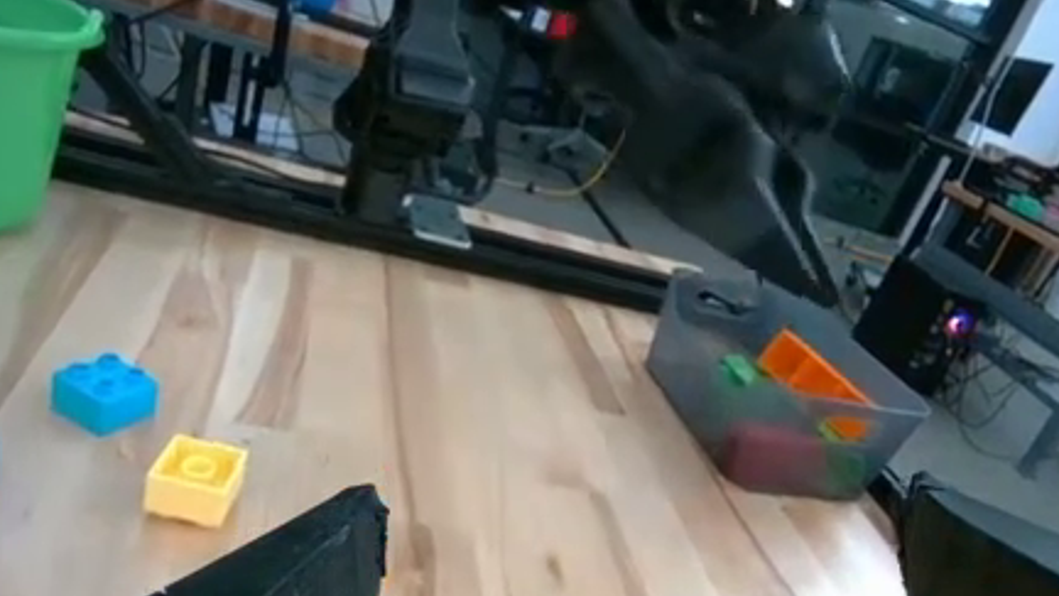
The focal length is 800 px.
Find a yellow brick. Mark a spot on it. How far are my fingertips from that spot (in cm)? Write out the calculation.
Where the fingertips would meet: pixel (658, 526), depth ~ 10.9 cm
Yellow brick: pixel (197, 472), depth ~ 34.4 cm
Forward = object depth - fingertip depth = 34.4 - 10.9 = 23.5 cm
Right of the fingertips ~ -17.7 cm
Down from the fingertips ~ 1.7 cm
Distance = sqrt(forward**2 + right**2 + down**2) = sqrt(23.5**2 + (-17.7)**2 + 1.7**2) = 29.5 cm
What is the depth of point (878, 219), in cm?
563.6
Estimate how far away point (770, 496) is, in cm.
53.7
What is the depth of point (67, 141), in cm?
60.9
